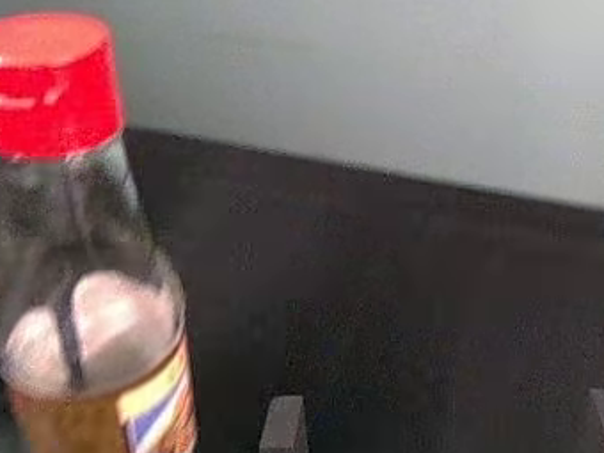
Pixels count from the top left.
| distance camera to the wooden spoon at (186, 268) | Wooden spoon not found |
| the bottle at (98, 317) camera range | 18.6 centimeters |
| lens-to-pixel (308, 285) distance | 35.5 centimeters |
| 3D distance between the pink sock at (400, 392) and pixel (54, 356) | Not in this picture |
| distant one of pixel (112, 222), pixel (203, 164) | Pixel (203, 164) |
